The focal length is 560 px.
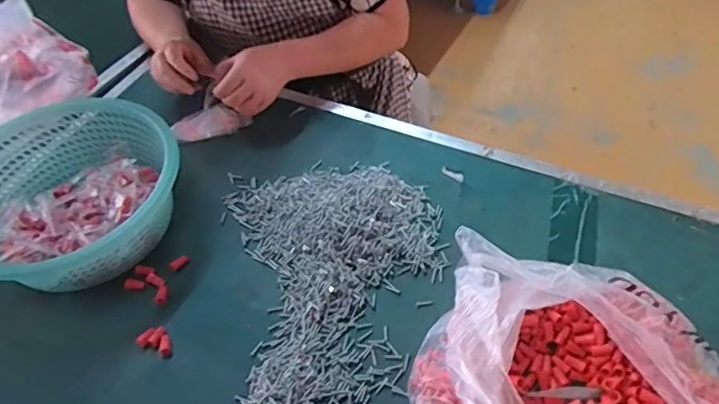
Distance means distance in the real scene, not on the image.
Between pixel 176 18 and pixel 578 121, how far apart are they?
1.412 metres

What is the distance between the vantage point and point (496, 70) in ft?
7.003

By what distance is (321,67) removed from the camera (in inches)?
33.94

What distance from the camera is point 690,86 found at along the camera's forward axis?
202.7 centimetres

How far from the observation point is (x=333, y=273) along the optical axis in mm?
674

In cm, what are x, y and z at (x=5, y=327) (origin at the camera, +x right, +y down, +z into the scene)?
(-41.4, 14.7, 68.0)

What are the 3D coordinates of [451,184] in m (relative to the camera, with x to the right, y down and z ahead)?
(0.129, -0.025, 0.779)

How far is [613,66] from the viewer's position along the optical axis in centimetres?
212.9

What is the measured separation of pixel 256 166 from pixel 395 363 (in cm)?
36.2

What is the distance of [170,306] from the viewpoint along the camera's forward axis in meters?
0.679

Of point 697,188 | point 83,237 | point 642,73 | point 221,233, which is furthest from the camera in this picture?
point 642,73

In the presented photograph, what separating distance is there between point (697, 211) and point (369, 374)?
1.567 feet

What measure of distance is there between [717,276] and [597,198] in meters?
0.171

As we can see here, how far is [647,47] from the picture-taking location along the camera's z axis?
7.275ft

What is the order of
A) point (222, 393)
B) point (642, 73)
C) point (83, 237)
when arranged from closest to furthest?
point (222, 393)
point (83, 237)
point (642, 73)

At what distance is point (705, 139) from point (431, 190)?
1.534 meters

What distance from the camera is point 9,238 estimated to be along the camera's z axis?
0.714 m

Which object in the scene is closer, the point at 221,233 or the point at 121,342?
the point at 121,342

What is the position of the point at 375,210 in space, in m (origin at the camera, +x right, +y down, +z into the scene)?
(0.021, 0.010, 0.721)

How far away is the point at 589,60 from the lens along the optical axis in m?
2.155

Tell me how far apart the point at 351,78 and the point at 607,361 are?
0.643 metres

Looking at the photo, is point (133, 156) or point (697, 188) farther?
point (697, 188)

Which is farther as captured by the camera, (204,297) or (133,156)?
(133,156)
